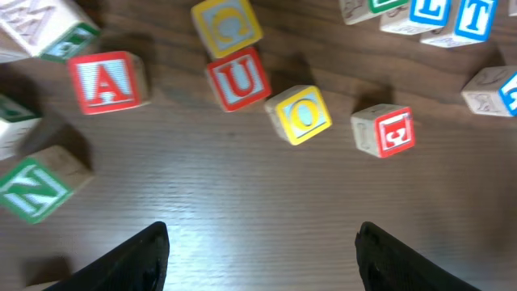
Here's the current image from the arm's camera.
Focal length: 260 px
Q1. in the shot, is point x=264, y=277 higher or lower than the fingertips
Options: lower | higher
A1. lower

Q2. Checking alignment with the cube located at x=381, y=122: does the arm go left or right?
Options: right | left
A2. right

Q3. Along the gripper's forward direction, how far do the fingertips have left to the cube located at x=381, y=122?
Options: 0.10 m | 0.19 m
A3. 0.10 m

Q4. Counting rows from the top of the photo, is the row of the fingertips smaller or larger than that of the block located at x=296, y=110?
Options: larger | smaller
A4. larger

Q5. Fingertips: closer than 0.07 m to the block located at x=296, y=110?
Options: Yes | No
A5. No

